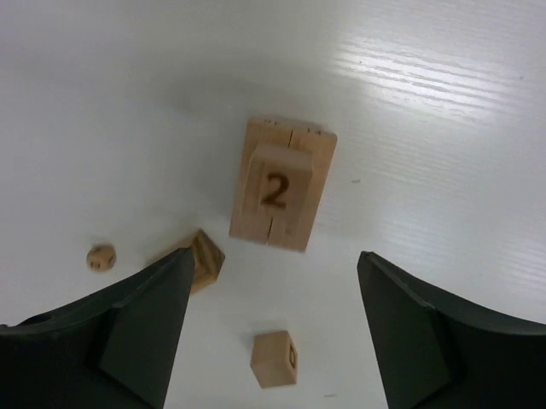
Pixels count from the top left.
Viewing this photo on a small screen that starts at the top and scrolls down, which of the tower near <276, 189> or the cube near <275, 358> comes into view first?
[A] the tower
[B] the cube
A
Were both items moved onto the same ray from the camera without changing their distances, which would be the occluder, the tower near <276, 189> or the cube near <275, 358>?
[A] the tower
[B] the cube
A
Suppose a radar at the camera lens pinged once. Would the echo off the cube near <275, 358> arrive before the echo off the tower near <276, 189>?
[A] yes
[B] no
B
